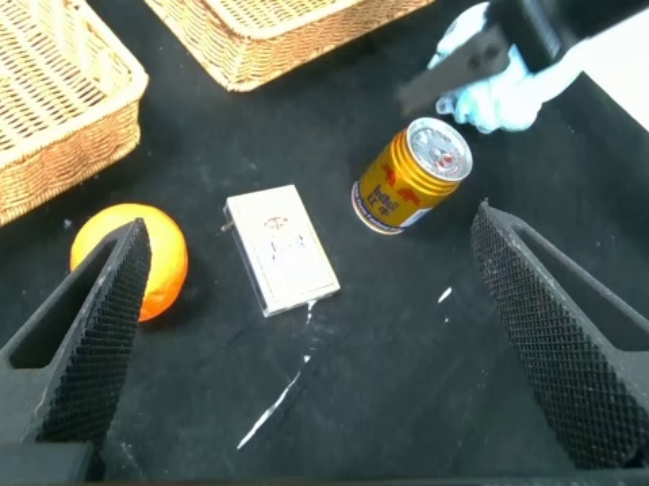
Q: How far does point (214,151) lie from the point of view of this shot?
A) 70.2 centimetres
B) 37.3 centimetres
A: B
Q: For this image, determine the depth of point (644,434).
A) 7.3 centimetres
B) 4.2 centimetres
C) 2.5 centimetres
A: A
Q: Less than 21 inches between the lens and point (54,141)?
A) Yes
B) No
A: A
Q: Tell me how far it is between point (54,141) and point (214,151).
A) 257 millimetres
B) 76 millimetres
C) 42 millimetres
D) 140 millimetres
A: D
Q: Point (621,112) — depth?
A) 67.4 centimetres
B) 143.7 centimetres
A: A
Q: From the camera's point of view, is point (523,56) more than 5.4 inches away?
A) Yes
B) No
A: A
